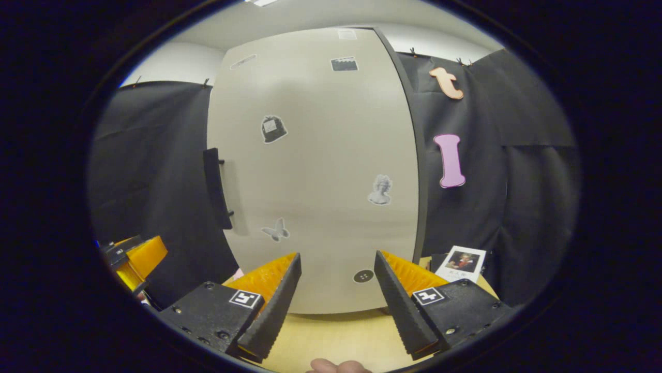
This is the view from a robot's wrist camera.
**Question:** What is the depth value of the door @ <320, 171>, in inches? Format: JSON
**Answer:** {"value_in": 10.4}

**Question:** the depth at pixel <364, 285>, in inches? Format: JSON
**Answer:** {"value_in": 12.3}

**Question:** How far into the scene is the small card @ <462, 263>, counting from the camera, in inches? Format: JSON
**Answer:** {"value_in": 16.6}

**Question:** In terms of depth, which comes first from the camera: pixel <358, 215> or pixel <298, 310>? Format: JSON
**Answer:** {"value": "pixel <358, 215>"}

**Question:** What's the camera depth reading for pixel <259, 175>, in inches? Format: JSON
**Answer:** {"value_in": 10.5}

